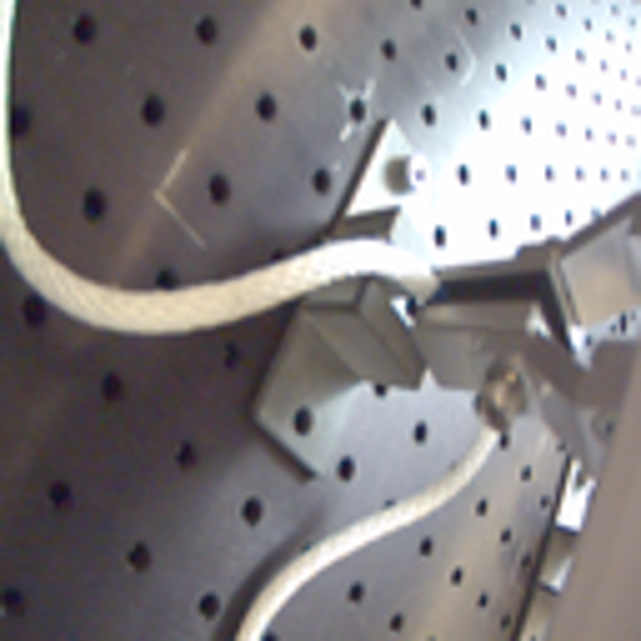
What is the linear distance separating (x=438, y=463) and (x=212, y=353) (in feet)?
0.32

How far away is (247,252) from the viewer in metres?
0.15

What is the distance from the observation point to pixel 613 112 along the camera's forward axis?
294 millimetres

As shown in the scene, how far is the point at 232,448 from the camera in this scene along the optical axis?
0.14 m

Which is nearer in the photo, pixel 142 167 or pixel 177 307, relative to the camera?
pixel 177 307

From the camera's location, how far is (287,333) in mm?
153

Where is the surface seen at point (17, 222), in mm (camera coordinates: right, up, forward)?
(-64, 16, 97)

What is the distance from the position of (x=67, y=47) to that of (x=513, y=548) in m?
0.23

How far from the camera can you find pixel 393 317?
14.0 cm

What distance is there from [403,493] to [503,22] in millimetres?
164

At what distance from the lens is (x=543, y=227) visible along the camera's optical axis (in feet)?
0.78

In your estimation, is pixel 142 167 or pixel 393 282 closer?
pixel 142 167

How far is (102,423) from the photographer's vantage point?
0.402ft

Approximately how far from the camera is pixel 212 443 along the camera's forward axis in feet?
0.46

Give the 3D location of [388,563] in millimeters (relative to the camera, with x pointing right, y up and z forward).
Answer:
(22, -64, 180)

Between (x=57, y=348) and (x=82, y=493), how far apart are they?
28 millimetres

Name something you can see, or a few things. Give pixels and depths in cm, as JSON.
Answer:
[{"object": "clip", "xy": [328, 368], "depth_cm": 15.8}]

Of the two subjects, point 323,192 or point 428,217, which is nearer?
point 323,192
